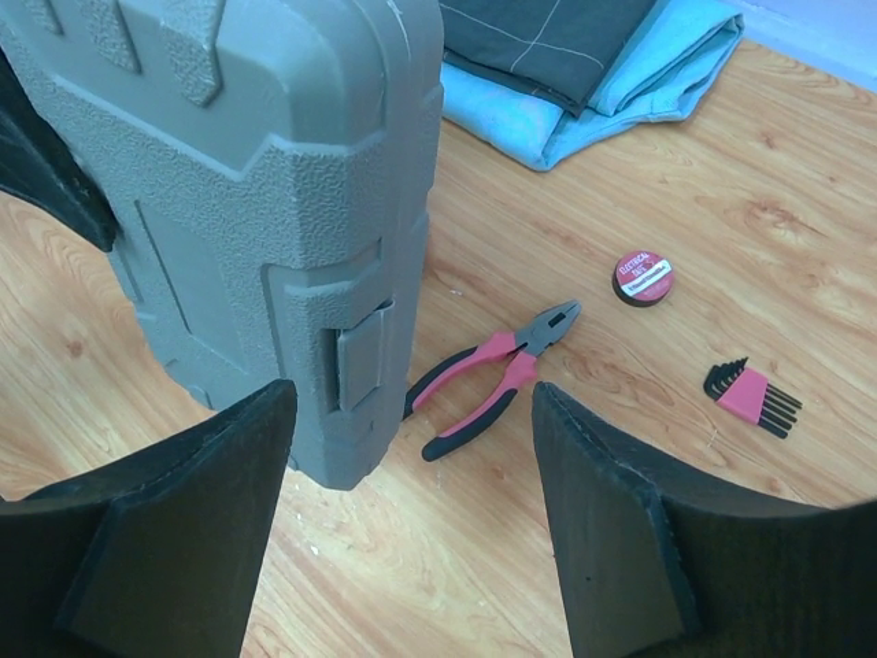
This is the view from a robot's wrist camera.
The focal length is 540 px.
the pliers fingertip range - 10.5 inches
